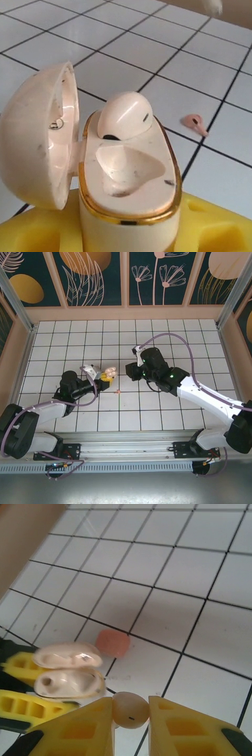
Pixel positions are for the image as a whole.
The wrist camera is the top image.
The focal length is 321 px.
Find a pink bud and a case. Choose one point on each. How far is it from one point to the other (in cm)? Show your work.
Pink bud: pixel (194, 123), depth ≈ 36.9 cm
Case: pixel (126, 230), depth ≈ 6.0 cm
Difference in the image plane ≈ 8.7 cm
Depth difference = 36.9 − 6.0 = 30.9 cm
Distance = √(difference in the image plane² + depth difference²) = √(8.7² + 30.9²) = 32.1 cm
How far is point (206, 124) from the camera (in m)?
0.380
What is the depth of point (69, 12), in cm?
60.1
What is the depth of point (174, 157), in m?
0.078
